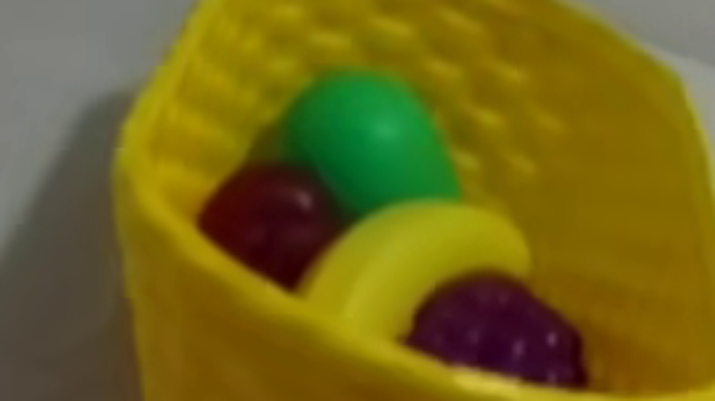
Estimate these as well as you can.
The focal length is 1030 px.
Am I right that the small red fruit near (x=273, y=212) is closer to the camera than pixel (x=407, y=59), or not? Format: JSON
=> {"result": true}
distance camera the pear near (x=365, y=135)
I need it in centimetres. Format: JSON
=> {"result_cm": 38.6}
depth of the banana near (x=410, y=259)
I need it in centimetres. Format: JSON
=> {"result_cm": 34.4}
